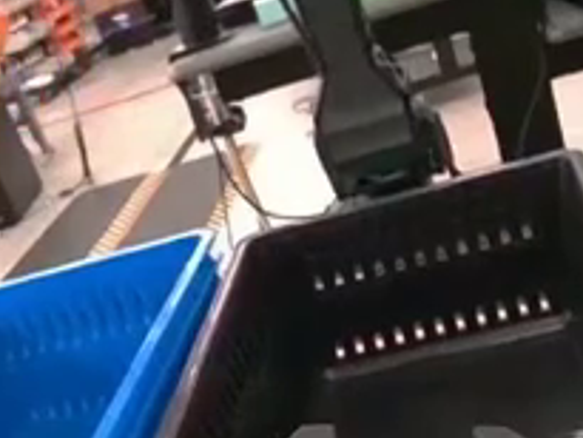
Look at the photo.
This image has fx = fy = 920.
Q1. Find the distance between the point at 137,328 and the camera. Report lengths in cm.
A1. 33.8 centimeters

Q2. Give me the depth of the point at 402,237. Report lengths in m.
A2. 0.329 meters

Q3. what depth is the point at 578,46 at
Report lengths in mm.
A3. 1021 millimeters

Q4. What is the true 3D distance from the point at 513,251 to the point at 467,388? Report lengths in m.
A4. 0.053 meters

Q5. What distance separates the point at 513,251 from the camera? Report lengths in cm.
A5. 32.4 centimeters

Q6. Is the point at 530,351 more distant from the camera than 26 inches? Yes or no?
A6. no

